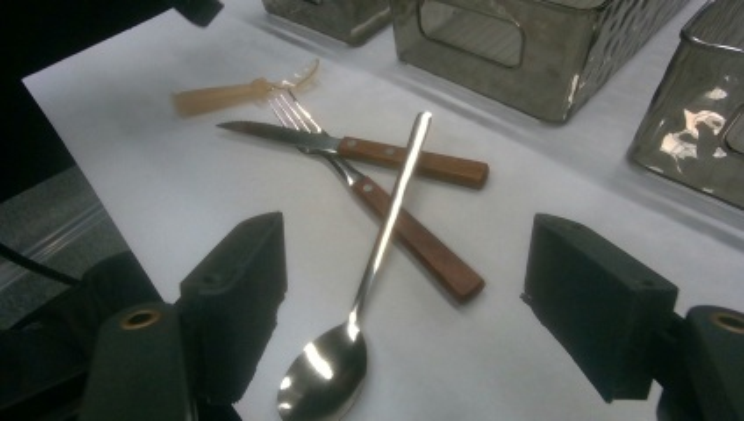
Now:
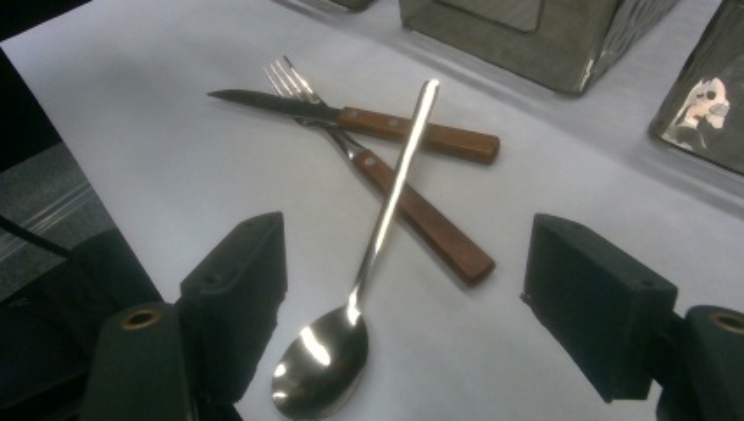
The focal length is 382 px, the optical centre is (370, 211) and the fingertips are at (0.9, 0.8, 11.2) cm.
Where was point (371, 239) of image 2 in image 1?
[369, 260]
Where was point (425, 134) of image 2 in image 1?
[420, 161]
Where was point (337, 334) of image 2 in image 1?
[338, 349]
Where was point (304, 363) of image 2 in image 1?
[308, 377]
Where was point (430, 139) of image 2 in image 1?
[424, 166]
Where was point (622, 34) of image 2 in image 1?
[599, 67]
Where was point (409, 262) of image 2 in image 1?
[405, 282]
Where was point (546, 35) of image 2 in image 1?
[529, 70]
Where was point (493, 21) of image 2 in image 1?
[480, 57]
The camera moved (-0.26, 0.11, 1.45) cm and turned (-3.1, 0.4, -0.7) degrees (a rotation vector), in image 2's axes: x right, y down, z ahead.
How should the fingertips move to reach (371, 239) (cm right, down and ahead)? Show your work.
Match in image 1: (369, 260)
Lens distortion: small
With the camera's turn undone = (369, 260) rotated by (3.1, -0.4, 0.7) degrees = (366, 239)
Shift in x = 366 − 371 = -5 px, too small to triangulate
Depth ≈ 18.8 cm
Right of the camera = (x − centre x) × depth ÷ focal length = (371 − 370) × 18.8 ÷ 382 = 0.0 cm
Down from the camera = (y − centre y) × depth ÷ focal length = (239 − 211) × 18.8 ÷ 382 = 1.4 cm
Offset = (right, down, depth) − fingertips = (0.0, 1.4, 18.8) − (0.9, 0.8, 11.2) = (-0.9, 0.6, 7.6) cm
Between the fingers? no
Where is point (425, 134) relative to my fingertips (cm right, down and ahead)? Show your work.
Match in image 1: (420, 161)
Lens distortion: small
With the camera's turn undone = (420, 161) rotated by (3.1, -0.4, 0.7) degrees = (418, 140)
Shift in x = 418 − 425 = -7 px, too small to triangulate
Depth ≈ 21.7 cm
Right of the camera = (x − centre x) × depth ÷ focal length = (425 − 370) × 21.7 ÷ 382 = 3.1 cm
Down from the camera = (y − centre y) × depth ÷ focal length = (134 − 211) × 21.7 ÷ 382 = -4.4 cm
Offset = (right, down, depth) − fingertips = (3.1, -4.4, 21.7) − (0.9, 0.8, 11.2) = (2.2, -5.2, 10.5) cm
Between the fingers? no
